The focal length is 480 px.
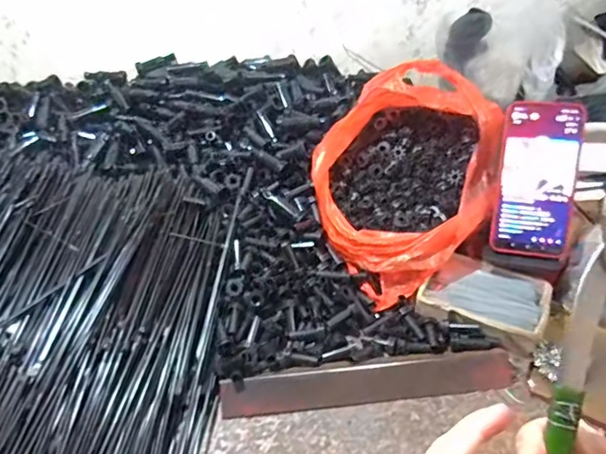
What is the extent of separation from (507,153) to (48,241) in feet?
1.644

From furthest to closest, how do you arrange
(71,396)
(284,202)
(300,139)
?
(300,139) → (284,202) → (71,396)

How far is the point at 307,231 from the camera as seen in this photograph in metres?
0.577

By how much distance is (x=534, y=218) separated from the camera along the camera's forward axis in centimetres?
52.0

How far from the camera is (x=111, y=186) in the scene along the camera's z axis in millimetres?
577

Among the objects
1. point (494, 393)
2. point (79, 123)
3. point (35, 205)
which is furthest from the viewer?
point (79, 123)

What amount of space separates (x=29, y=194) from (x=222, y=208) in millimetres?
212

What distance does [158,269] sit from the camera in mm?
517

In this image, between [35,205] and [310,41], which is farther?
[310,41]

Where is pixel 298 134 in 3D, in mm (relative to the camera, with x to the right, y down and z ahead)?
(-7, -129, 668)

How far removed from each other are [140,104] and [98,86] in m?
0.078

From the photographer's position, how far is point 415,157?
0.625m

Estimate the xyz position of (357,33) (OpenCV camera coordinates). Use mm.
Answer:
(91, -325, 801)

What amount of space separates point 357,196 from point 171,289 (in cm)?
25.8

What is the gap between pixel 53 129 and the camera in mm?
744

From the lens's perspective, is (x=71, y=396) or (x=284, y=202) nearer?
(x=71, y=396)

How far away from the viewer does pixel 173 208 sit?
22.35 inches

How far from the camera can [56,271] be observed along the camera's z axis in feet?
1.591

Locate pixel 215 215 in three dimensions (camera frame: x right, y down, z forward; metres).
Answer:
(-0.107, -0.014, 0.585)

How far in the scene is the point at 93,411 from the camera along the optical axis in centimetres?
41.3

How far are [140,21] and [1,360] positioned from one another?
57.2cm

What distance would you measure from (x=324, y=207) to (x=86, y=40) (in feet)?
1.723
